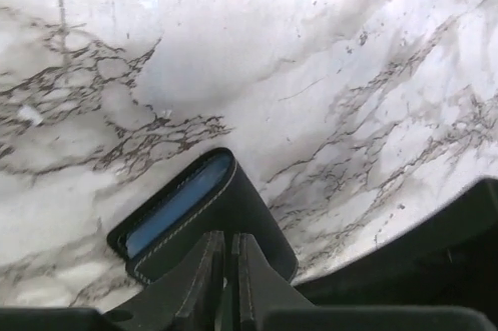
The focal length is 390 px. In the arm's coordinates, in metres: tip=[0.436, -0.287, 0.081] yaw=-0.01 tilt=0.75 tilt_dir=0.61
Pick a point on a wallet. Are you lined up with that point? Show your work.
Wallet: pixel (213, 196)
Spot straight below the gripper: (161, 189)
Offset right in the image ≈ 0.018 m
Offset up in the image ≈ -0.002 m
Image right, in the arm's axes = (cos(yaw), sin(yaw)) = (cos(-0.01), sin(-0.01)) = (1.000, -0.010)
Image up, in the arm's axes = (-sin(yaw), cos(yaw)) = (0.010, 1.000)
Move = offset right × image right + offset up × image up = 0.018 × (1.000, -0.010) + (-0.002) × (0.010, 1.000) = (0.018, -0.002) m
Goal = tip + move = (0.436, -0.287) + (0.018, -0.002) = (0.454, -0.289) m
Length of the move = √(0.018² + (-0.002)²) = 0.018 m
Lined up (within 0.02 m)? 0.018 < 0.02, so yes
